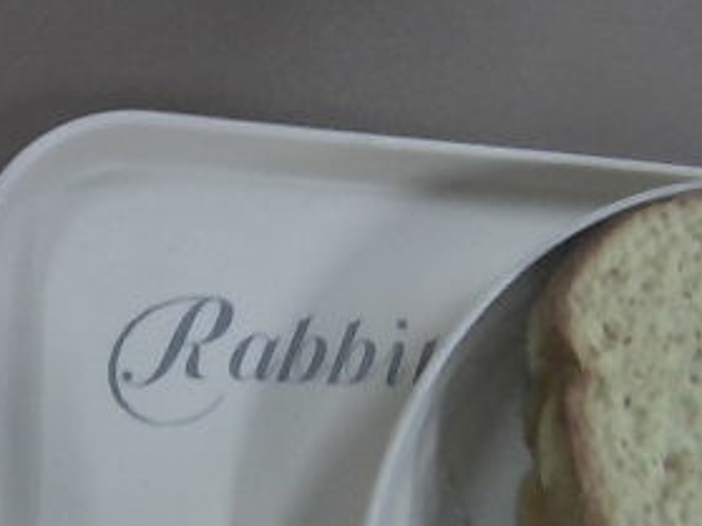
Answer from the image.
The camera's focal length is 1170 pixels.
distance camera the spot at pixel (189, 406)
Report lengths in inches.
9.5
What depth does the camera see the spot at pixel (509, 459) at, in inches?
10.5
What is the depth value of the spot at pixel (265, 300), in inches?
9.9
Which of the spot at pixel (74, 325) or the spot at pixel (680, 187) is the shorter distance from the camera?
spot at pixel (74, 325)
